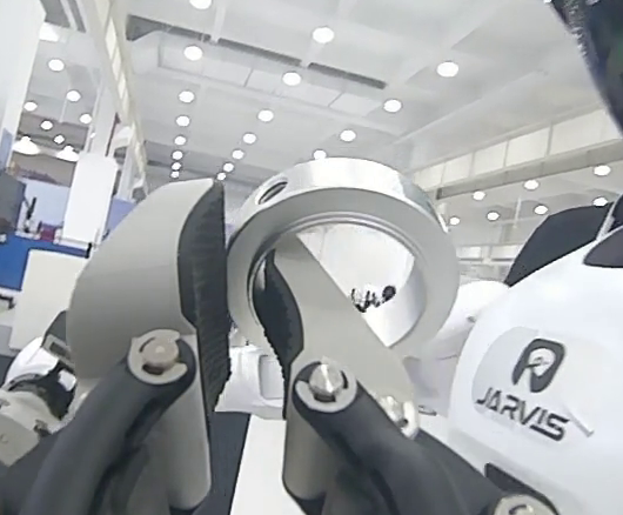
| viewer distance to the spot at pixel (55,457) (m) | 0.07 |
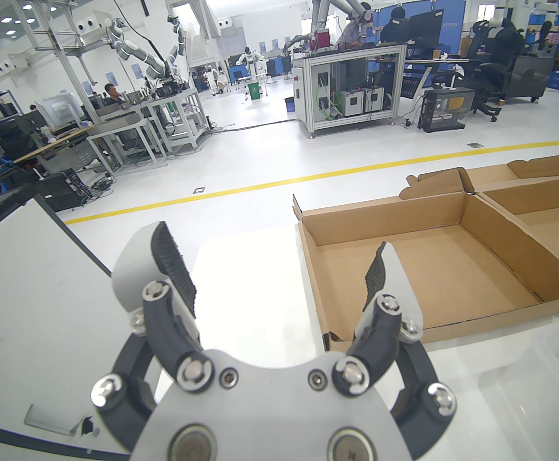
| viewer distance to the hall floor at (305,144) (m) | 2.74 |
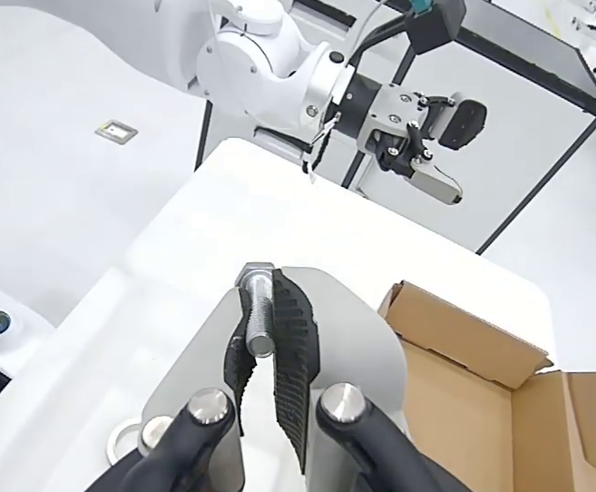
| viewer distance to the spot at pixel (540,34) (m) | 1.02 |
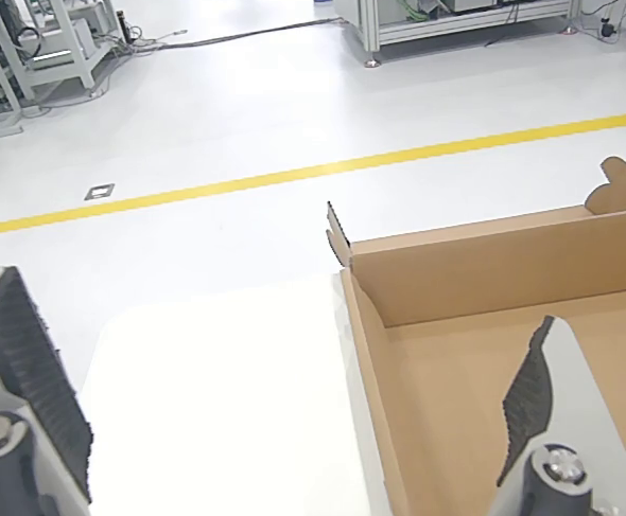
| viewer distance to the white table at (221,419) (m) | 0.37 |
